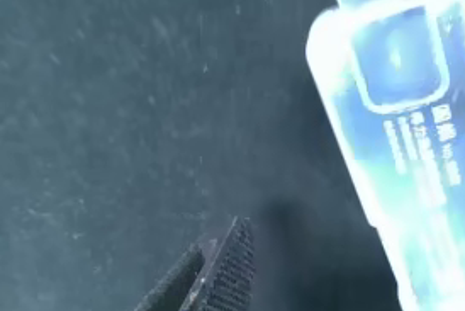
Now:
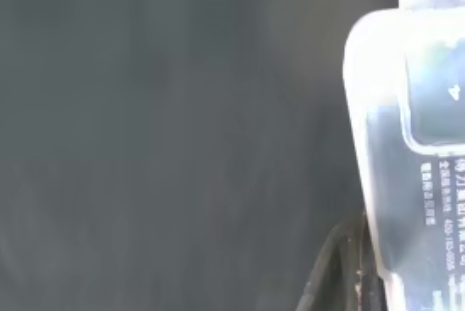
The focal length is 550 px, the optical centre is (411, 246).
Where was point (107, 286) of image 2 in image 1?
[20, 137]
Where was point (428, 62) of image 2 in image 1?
moved
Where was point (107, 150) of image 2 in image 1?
out of view
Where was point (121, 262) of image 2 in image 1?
[34, 102]
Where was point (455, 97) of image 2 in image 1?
moved
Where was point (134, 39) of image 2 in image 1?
out of view
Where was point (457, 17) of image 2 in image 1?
moved
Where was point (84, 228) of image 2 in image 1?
out of view
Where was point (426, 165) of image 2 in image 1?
moved
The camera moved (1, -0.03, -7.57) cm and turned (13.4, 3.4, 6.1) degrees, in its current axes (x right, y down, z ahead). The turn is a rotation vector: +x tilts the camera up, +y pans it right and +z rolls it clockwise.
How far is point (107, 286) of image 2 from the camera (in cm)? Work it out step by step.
Match in image 1: (20, 137)
Lens distortion: too large to triangulate
Estimated depth ≈ 20.2 cm
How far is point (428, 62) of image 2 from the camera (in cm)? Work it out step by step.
Match in image 1: it moved, so can't triangulate
Estimated depth ≈ 8.8 cm
